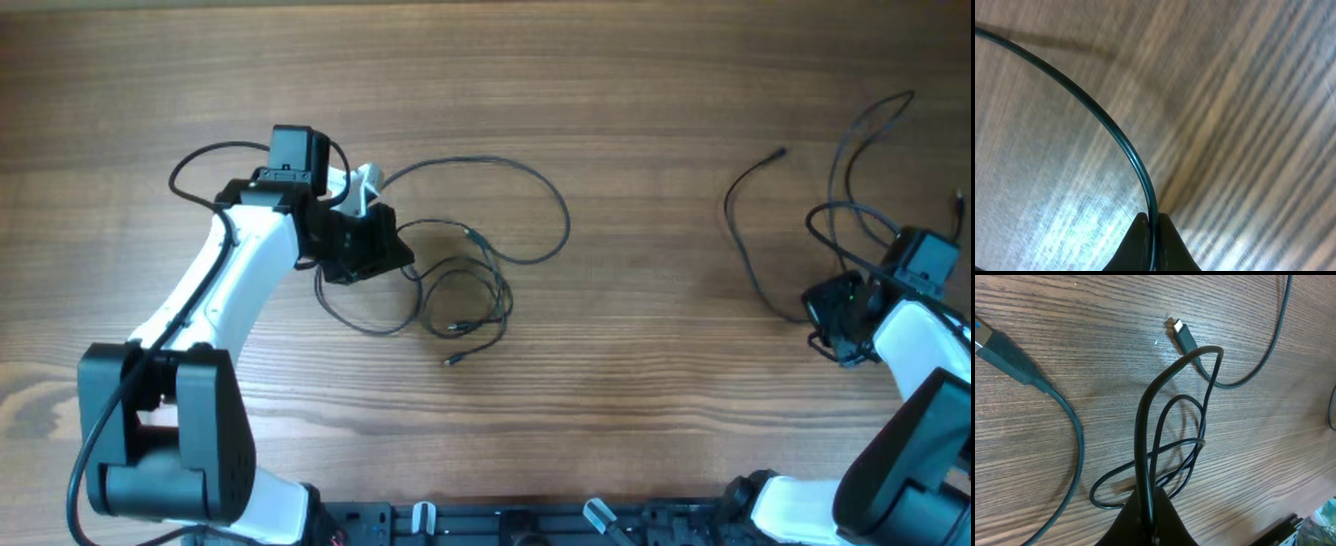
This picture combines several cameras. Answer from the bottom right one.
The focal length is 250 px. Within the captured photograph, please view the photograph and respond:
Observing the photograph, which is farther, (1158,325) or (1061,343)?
(1158,325)

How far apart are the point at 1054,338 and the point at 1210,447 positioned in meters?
0.187

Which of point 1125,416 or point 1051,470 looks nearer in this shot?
point 1051,470

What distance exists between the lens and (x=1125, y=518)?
66 millimetres

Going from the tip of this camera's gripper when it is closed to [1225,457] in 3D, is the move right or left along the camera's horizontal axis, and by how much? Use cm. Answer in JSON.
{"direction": "right", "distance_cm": 8.3}

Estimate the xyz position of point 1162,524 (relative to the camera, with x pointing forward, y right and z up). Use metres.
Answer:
(0.063, 0.002, -0.029)

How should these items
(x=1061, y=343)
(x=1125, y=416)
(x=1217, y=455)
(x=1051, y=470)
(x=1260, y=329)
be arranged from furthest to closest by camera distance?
(x=1217, y=455), (x=1260, y=329), (x=1125, y=416), (x=1051, y=470), (x=1061, y=343)

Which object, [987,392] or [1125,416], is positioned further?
[1125,416]

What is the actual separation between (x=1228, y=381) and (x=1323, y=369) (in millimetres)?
217

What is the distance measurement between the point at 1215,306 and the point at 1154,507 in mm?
171

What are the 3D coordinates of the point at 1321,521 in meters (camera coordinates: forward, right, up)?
(2.136, 1.461, -0.975)

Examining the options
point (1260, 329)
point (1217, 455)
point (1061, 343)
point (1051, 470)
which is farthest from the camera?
point (1217, 455)

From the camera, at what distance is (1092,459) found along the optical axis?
17.5 centimetres

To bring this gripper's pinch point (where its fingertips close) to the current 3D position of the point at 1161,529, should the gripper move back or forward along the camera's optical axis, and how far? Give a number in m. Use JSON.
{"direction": "back", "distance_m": 0.034}

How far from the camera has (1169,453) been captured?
22.2cm

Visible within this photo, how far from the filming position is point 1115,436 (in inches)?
7.09

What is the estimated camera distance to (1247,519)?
1.291ft

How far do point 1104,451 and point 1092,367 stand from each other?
6.3 centimetres

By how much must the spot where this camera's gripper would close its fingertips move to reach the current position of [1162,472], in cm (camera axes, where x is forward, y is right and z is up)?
(13.1, 0.9, -2.3)

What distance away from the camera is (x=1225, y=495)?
0.318 meters

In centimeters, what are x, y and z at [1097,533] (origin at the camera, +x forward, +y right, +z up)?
(20.4, -4.9, -10.4)

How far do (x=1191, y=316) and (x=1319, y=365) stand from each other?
0.868 ft

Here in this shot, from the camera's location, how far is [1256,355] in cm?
25.0

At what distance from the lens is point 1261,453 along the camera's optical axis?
33.6 cm

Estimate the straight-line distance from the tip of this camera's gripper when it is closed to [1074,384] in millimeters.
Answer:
87

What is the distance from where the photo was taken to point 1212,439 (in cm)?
25.5

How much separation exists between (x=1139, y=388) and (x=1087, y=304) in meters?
0.066
